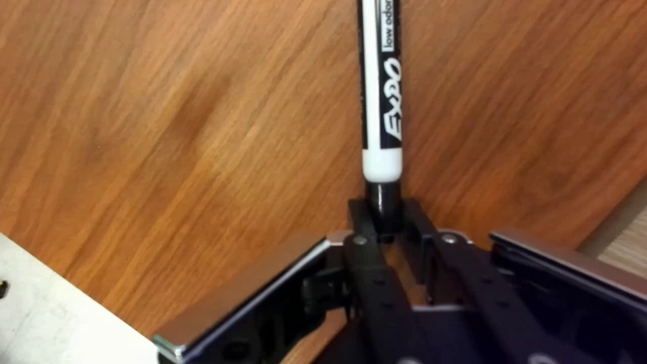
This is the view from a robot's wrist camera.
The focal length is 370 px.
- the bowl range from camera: not found
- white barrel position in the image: column 379, row 91
